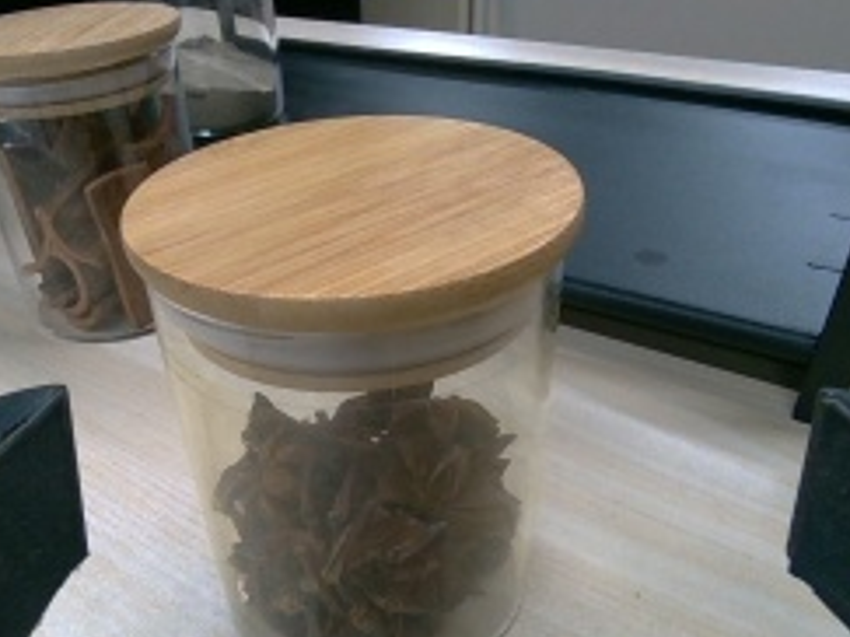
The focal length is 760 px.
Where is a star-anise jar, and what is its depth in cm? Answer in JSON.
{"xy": [351, 243], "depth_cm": 9.9}
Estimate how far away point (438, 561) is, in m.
0.12
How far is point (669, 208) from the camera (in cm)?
26.9
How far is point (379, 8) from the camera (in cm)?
182.2
